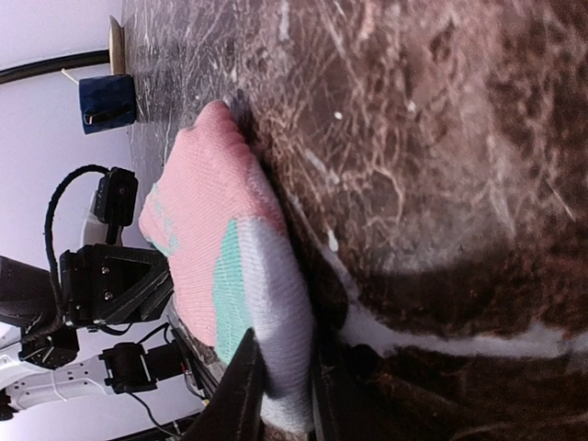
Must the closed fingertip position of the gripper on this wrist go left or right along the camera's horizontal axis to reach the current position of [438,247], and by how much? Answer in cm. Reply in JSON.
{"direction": "right", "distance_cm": 2.5}

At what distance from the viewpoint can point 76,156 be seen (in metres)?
0.669

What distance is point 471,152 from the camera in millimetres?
41

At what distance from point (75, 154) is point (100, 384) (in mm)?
559

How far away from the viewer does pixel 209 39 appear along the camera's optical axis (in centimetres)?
11.8

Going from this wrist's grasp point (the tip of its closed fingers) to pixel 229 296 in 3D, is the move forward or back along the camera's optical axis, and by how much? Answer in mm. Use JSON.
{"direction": "forward", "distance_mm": 33}

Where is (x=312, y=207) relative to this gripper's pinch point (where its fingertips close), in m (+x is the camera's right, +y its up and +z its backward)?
(0.006, 0.034, -0.001)

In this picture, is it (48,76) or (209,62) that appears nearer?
(209,62)

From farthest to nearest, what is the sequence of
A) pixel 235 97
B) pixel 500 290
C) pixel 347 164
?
pixel 235 97 → pixel 347 164 → pixel 500 290

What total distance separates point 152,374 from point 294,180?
1.712 ft

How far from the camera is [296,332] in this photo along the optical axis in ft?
0.255

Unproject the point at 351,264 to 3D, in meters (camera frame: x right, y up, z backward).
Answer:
(0.016, -0.010, -0.072)

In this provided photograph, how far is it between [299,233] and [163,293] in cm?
18.2

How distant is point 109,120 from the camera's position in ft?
1.268

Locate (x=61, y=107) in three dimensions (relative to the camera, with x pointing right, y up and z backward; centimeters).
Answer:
(-59.9, 30.3, -65.7)

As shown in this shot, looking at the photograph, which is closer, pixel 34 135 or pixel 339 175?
pixel 339 175

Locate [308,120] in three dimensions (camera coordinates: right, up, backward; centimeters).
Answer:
(0.6, 2.5, -7.5)

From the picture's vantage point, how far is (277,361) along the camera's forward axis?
2.97 inches

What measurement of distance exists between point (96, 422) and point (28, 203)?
571 millimetres

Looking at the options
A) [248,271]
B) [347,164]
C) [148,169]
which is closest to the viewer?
[347,164]

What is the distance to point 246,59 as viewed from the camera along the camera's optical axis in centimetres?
9.4

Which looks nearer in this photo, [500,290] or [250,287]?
[500,290]

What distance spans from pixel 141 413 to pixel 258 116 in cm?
83.2

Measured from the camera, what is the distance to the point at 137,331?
682mm

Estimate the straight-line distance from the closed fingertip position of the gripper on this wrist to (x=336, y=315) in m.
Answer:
0.014

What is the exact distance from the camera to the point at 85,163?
0.679 m

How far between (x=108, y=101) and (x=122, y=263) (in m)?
0.290
